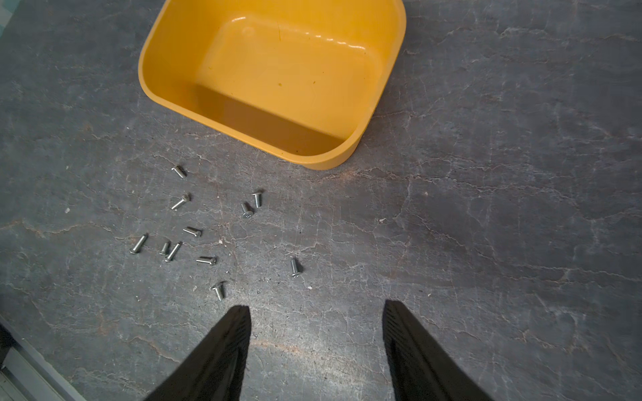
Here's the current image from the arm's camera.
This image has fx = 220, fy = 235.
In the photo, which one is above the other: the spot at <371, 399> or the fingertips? In the photo, the fingertips are above the spot at <371, 399>.
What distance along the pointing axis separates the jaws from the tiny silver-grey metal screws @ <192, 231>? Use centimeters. Around 14.7 centimeters to go.
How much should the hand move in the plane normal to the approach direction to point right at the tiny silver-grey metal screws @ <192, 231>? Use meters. Go 0.142 meters to the left and 0.062 meters down.
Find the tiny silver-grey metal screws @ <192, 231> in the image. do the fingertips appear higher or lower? In the image, the fingertips appear lower than the tiny silver-grey metal screws @ <192, 231>.
